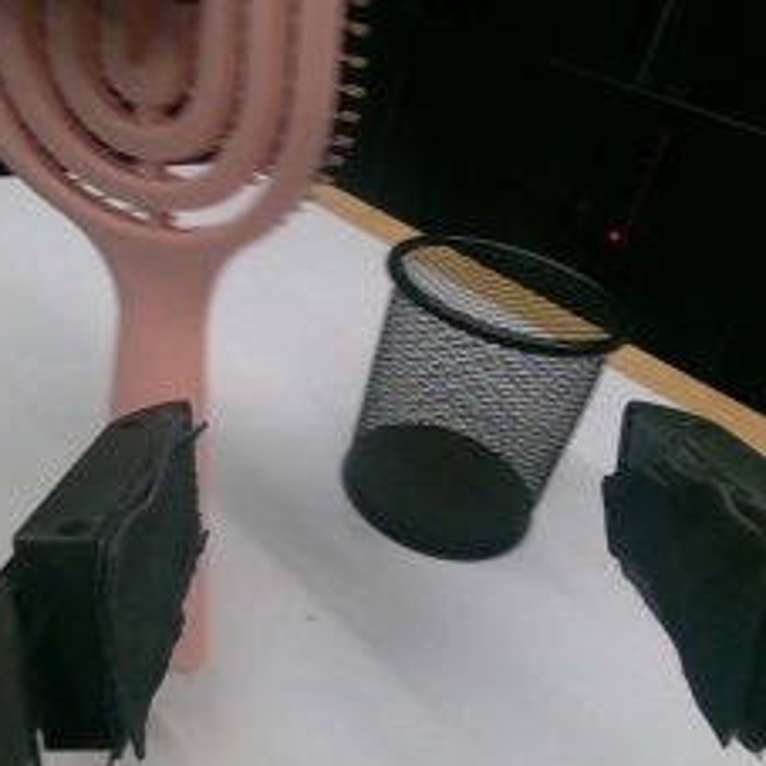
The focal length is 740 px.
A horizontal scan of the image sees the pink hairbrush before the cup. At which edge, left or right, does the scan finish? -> right
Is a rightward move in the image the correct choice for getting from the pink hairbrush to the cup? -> yes
